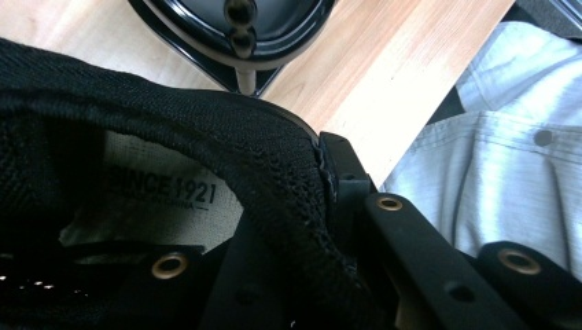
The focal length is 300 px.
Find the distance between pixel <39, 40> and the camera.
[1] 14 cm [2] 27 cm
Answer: [2]
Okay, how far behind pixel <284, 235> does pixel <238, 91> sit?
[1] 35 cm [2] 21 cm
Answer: [2]
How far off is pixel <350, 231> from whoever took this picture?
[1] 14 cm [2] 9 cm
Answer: [2]
